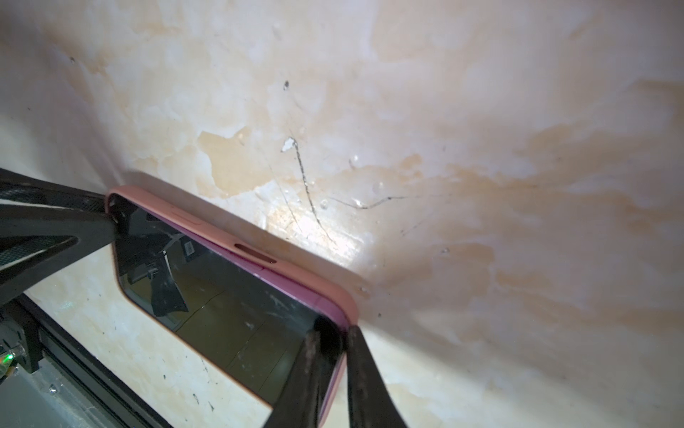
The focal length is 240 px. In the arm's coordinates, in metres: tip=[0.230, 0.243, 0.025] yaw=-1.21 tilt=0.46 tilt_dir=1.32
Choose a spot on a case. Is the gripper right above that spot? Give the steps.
Case: pixel (347, 300)
Spot straight below the gripper: (332, 334)
Gap right in the picture ≈ 0.004 m
Gap up in the picture ≈ 0.010 m
Picture right, in the arm's axes = (cos(yaw), sin(yaw)) = (cos(-1.21), sin(-1.21)) = (0.353, -0.936)
Picture up, in the arm's axes = (-sin(yaw), cos(yaw)) = (0.936, 0.353)
Move = gap right * picture right + gap up * picture up = 0.004 * (0.353, -0.936) + 0.010 * (0.936, 0.353) = (0.011, 0.000) m
Target = tip + move = (0.230, 0.243) + (0.011, 0.000) = (0.241, 0.243) m
Length of the move = sqrt(0.011^2 + 0.000^2) = 0.011 m
Lined up (within 0.02 m)? 0.011 < 0.02, so yes
